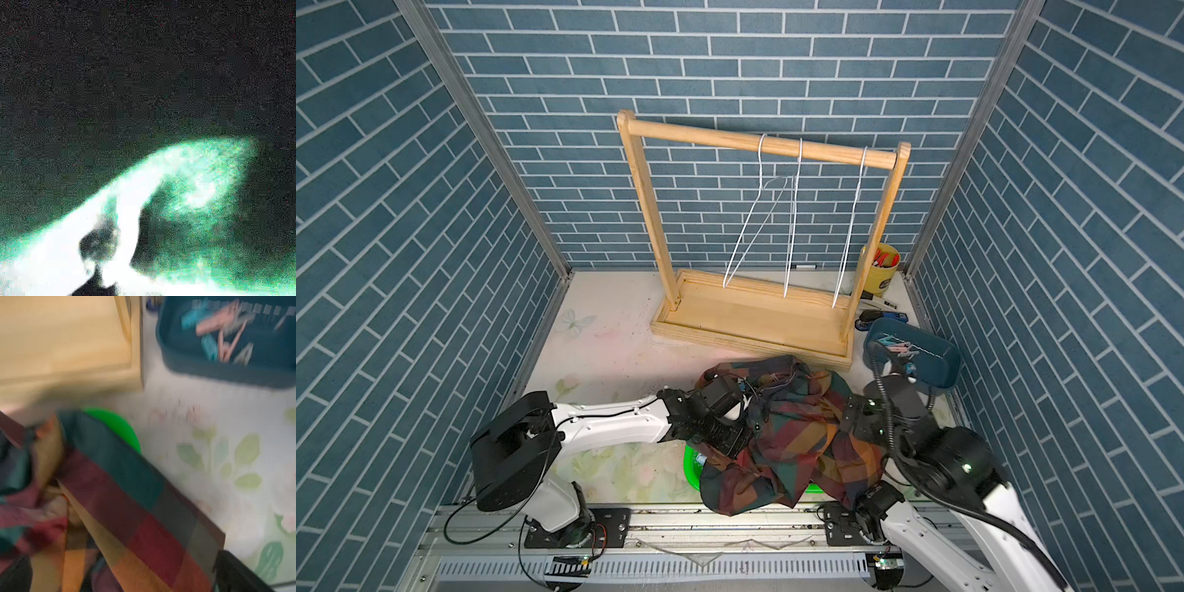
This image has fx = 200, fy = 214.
Are the gripper fingertips closer than 2 in to the dark plaid long-sleeve shirt at <109, 494>? Reply YES or NO.
NO
